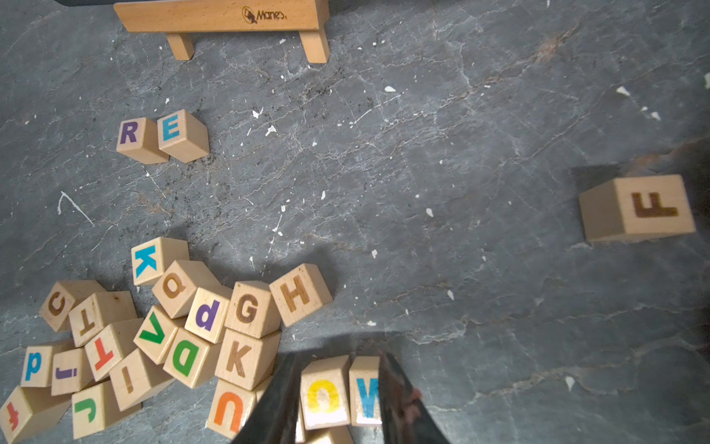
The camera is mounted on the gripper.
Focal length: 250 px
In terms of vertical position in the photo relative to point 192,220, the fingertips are further down.
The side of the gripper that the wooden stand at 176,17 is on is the left.
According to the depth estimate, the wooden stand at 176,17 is 209 millimeters from the camera.
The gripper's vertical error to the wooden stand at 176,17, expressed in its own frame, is 139 millimeters up.
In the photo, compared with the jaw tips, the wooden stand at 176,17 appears higher.
